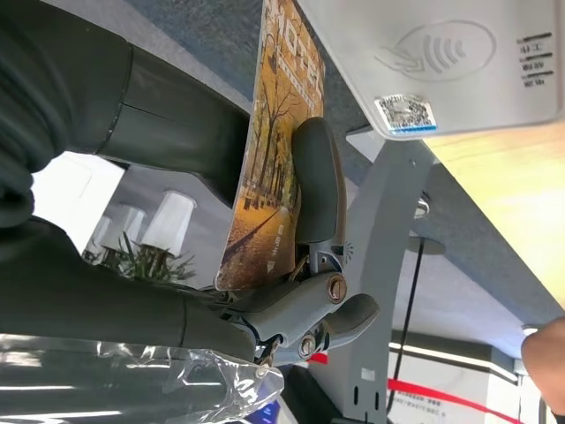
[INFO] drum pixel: no drum visible
